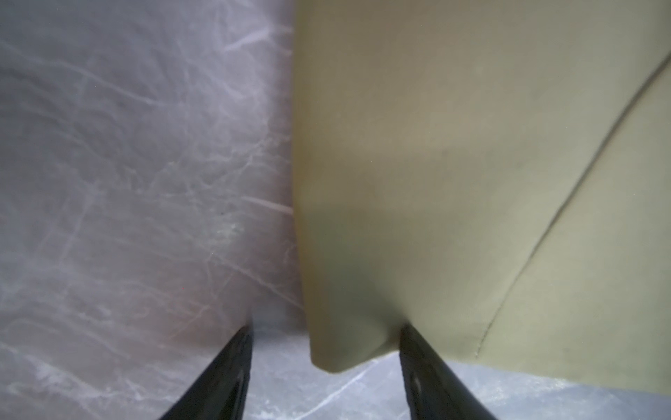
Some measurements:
To bring the jaws onto the olive cloth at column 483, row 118 vertically in the wrist view, the gripper should travel 0.078 metres up.
Relative to the camera, the olive cloth sits at a depth of 0.067 metres.
The lateral offset of the olive cloth from the gripper fingertips is 0.046 metres to the right.
